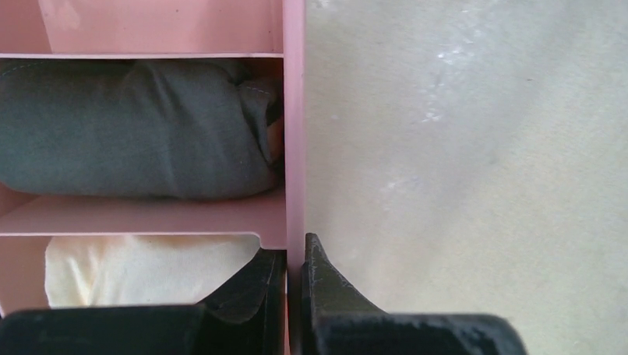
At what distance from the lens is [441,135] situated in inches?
7.14

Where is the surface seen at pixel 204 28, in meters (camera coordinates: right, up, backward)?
(-0.050, 0.069, -0.155)

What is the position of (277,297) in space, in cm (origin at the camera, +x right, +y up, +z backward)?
(-0.8, -2.8, -7.8)

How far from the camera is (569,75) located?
0.17 m

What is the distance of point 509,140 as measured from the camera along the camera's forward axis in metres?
0.18

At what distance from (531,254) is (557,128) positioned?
83mm

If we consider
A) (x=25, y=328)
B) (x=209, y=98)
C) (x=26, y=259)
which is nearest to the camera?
(x=25, y=328)

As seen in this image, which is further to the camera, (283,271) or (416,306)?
(416,306)

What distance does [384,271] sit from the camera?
21.2cm

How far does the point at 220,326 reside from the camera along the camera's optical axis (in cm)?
4.0

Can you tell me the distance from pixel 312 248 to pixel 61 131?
0.10 m

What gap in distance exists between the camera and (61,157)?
5.09 inches

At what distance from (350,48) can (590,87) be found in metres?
0.13

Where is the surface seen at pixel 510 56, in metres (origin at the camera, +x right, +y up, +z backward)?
(0.099, 0.061, -0.168)

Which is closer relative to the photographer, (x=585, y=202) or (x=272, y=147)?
(x=272, y=147)

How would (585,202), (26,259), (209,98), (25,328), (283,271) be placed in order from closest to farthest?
1. (25,328)
2. (283,271)
3. (209,98)
4. (26,259)
5. (585,202)

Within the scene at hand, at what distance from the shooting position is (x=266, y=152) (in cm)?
13.6

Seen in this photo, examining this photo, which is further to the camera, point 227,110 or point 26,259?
point 26,259

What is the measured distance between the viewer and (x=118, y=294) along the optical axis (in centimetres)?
16.3

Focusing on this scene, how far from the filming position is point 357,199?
192 millimetres

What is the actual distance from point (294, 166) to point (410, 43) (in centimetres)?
10.6

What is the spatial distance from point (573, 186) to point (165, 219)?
0.737 feet
